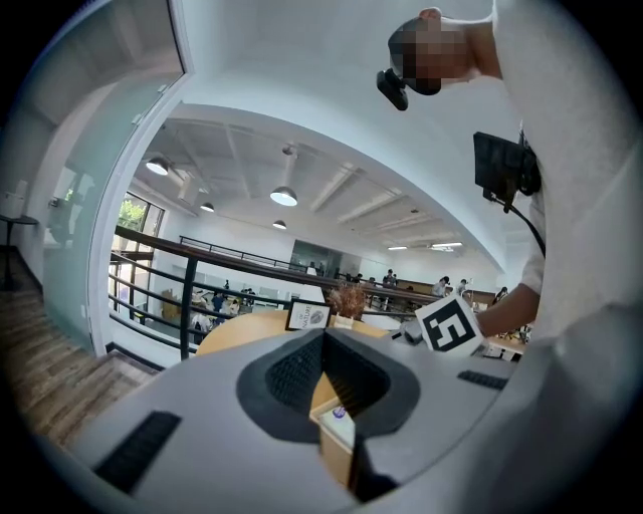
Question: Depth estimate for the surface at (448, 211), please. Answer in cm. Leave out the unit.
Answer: 142.5

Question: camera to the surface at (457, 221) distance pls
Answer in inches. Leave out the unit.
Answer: 60.5

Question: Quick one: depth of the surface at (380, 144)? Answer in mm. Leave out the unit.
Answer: 1146

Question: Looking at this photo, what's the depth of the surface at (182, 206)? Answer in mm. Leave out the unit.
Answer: 4006

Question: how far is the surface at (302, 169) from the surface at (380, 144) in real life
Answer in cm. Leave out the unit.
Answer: 283.4

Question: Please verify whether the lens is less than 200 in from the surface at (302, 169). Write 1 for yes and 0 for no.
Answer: 1

